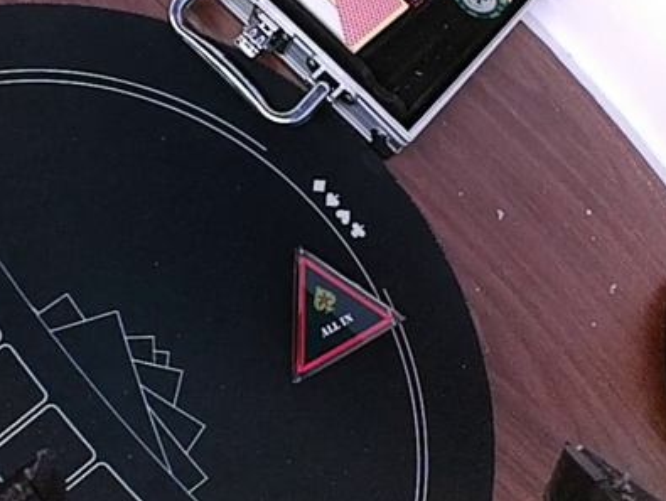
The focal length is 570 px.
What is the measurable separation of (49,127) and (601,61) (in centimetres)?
42.4

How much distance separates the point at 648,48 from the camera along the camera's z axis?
397mm

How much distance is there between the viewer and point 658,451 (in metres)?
0.372

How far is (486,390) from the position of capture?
325mm

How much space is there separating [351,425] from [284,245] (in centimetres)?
10.1

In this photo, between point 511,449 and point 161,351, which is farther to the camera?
point 511,449

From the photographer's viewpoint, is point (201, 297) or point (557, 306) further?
point (557, 306)

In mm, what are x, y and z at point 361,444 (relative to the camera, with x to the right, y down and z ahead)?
(16, 102, 290)

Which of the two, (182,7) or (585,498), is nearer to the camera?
(585,498)

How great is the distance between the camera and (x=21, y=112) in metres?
0.260

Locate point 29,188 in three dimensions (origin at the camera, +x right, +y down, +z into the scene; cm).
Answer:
(-15.0, -2.8, 25.5)

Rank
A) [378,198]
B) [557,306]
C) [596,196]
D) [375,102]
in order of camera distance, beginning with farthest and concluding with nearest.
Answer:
[596,196] > [557,306] > [378,198] > [375,102]

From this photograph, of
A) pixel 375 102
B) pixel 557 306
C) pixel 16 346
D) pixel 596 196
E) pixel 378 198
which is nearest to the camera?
pixel 16 346

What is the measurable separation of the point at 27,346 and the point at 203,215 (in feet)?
0.362

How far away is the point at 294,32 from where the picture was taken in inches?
11.71

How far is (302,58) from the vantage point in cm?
31.1

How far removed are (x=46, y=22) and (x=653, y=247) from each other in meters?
0.461

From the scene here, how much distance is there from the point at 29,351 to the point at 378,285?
184 mm

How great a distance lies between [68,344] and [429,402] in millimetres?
191

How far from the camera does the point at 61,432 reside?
0.237 m

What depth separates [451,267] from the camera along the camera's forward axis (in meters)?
0.337

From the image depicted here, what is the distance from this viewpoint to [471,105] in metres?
0.373

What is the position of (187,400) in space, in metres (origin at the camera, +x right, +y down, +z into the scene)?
(-0.069, 0.073, 0.263)
